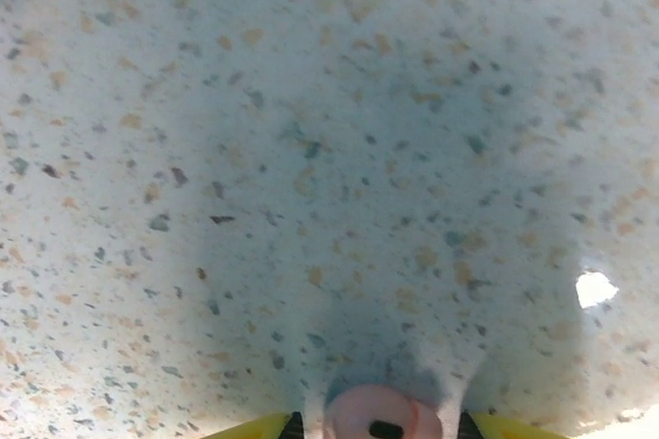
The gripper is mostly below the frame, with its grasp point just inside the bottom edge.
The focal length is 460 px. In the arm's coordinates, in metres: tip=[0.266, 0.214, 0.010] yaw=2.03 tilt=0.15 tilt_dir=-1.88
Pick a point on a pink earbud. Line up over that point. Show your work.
Pink earbud: at (375, 432)
Spot straight below the gripper: (380, 437)
Offset right in the image: about 0.000 m
Offset up in the image: about 0.007 m
Image right, in the arm's axes = (cos(yaw), sin(yaw)) = (cos(2.03), sin(2.03)) = (-0.443, 0.896)
Image up, in the arm's axes = (-sin(yaw), cos(yaw)) = (-0.896, -0.443)
Move = offset right * image right + offset up * image up = 0.000 * (-0.443, 0.896) + 0.007 * (-0.896, -0.443) = (-0.006, -0.003) m
Goal = tip + move = (0.266, 0.214) + (-0.006, -0.003) = (0.260, 0.211) m
Length of the move = sqrt((-0.006)^2 + (-0.003)^2) = 0.007 m
Lined up before the move (within 0.02 m)? 0.007 < 0.02, so yes
